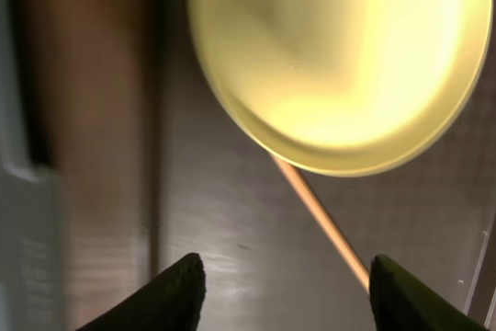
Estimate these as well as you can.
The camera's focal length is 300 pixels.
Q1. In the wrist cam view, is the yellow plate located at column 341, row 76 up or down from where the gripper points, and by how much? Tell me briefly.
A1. Approximately 1.5 inches up.

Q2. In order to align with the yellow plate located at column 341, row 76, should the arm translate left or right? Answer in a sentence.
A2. I'd say right.

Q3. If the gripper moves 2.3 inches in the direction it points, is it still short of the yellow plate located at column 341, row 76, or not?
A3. Yep

